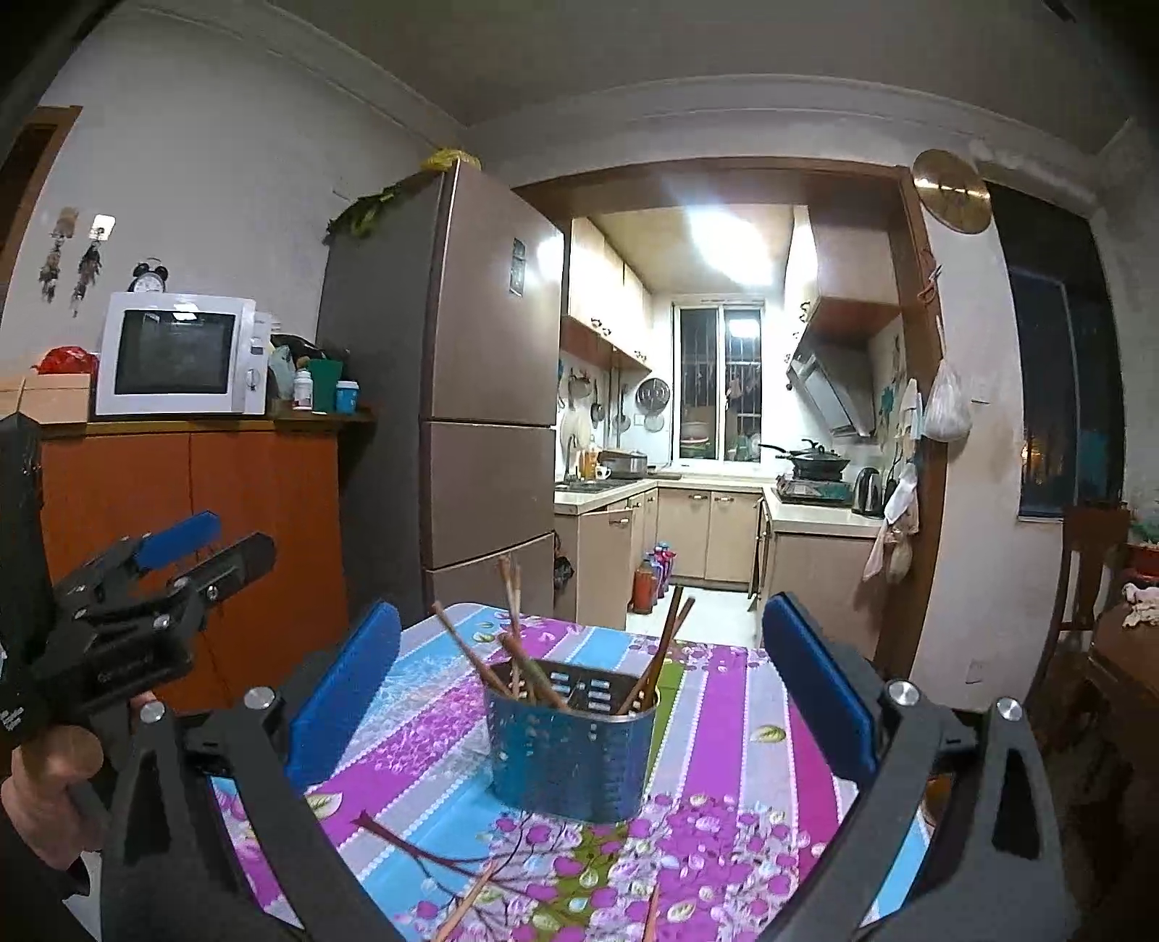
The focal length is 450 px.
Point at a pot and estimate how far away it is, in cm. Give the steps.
Position in the image: (625, 466)
Endpoints: (599, 462), (646, 466)
Apparent size = √((646 − 599)² + (466 − 462)²) = 47 px
True size ≈ 34.4 cm
Distance = focal length × true size ÷ apparent size = 450 × 34.4 ÷ 47 = 329.4 cm
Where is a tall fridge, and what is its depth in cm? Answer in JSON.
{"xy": [440, 306], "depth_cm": 93.3}
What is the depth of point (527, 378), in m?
1.270
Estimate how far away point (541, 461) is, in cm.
137.1
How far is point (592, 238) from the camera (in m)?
2.259
